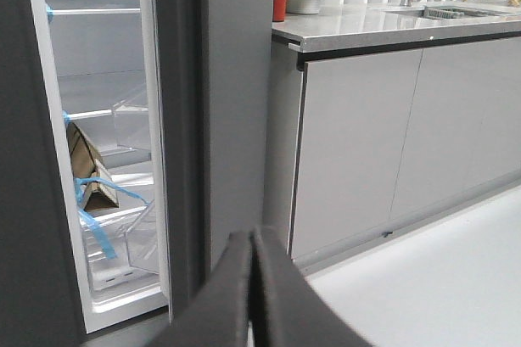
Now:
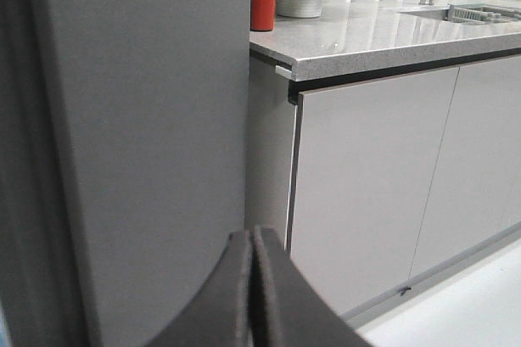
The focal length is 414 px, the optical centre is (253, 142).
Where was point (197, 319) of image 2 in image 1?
on the gripper
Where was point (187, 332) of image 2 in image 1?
on the gripper
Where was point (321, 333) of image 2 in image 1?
on the gripper
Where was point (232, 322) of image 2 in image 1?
on the gripper
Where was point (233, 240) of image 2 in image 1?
on the gripper
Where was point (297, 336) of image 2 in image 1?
on the gripper
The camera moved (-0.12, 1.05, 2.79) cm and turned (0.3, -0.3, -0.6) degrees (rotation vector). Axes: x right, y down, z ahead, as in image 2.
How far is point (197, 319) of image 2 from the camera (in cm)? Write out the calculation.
Match in image 1: it moves with the camera, so can't triangulate
Depth ~ 7.2 cm
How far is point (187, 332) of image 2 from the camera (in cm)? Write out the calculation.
Match in image 1: it moves with the camera, so can't triangulate
Depth ~ 6.8 cm
